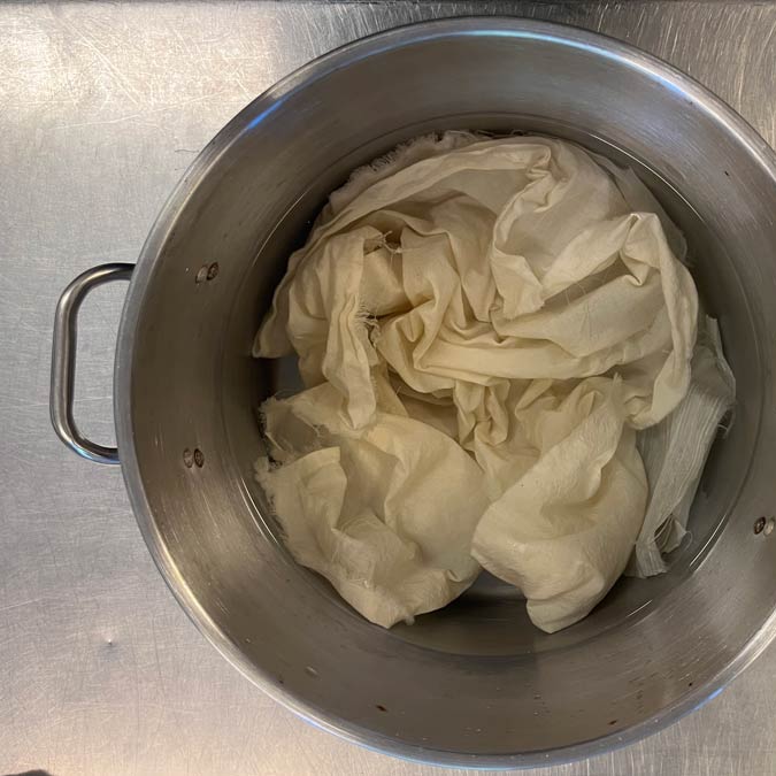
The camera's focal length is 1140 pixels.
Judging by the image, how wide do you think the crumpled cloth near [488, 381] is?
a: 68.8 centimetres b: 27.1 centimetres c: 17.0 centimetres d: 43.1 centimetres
b
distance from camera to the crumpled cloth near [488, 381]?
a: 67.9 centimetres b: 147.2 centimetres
a
